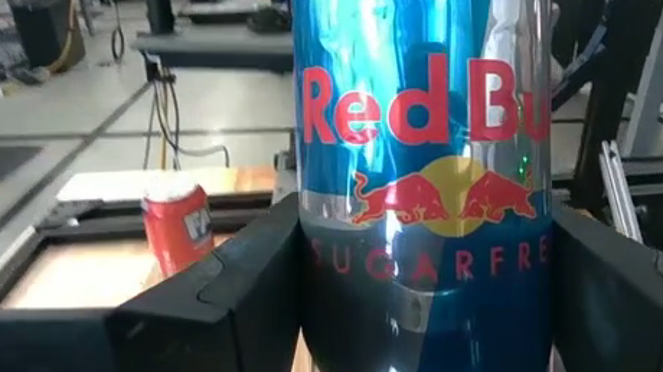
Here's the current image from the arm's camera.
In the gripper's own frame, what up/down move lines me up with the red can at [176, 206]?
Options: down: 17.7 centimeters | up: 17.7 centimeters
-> down: 17.7 centimeters
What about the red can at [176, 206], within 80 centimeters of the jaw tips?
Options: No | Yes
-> Yes
